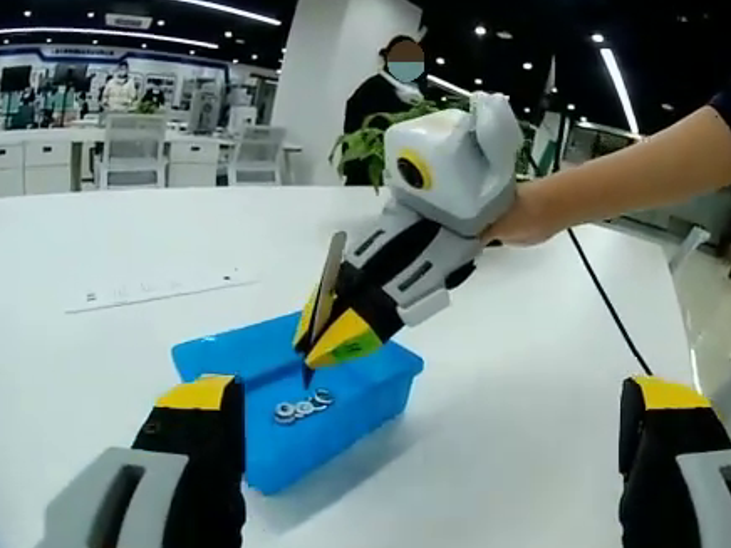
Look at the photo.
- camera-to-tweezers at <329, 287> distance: 23 cm
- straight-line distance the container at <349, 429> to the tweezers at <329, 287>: 10 cm
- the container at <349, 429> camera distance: 23 cm
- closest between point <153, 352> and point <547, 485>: point <547, 485>
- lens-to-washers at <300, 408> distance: 27 cm
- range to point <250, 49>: 496 cm
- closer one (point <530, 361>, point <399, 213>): point <399, 213>
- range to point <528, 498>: 20 cm
